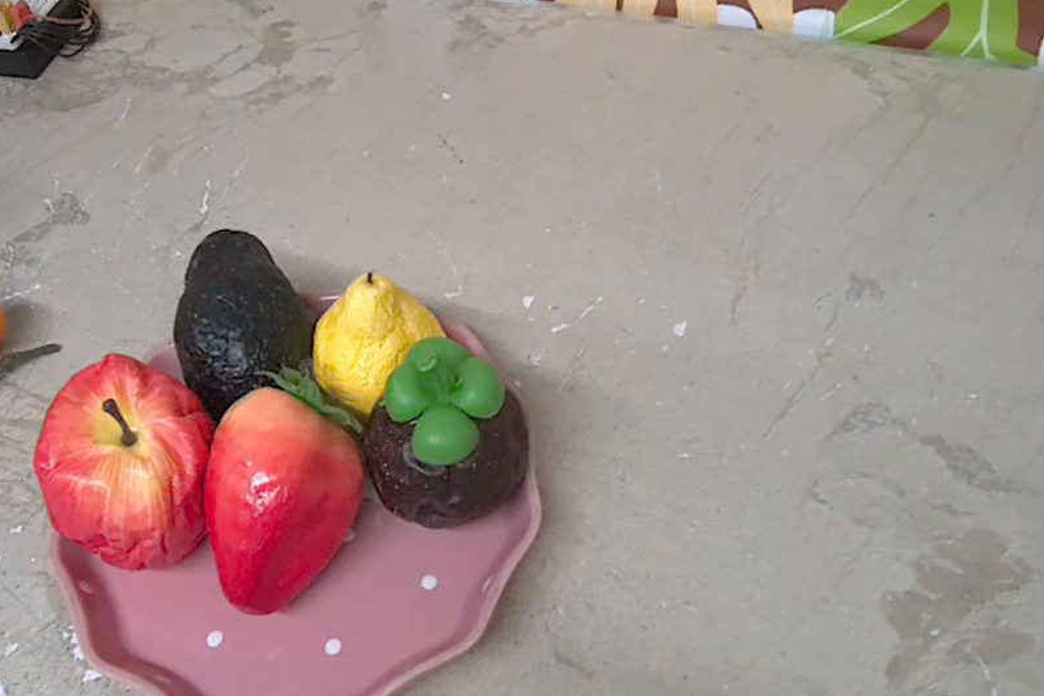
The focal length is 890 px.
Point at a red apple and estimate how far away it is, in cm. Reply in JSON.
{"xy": [130, 427], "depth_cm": 31.4}
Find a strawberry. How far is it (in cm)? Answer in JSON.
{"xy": [287, 459], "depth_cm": 30.9}
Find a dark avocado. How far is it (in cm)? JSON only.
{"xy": [242, 313], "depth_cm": 35.2}
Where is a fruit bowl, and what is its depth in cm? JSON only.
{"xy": [399, 607], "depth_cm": 33.5}
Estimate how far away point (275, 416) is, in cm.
31.3
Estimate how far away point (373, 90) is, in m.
0.531
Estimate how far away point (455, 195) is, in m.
0.472
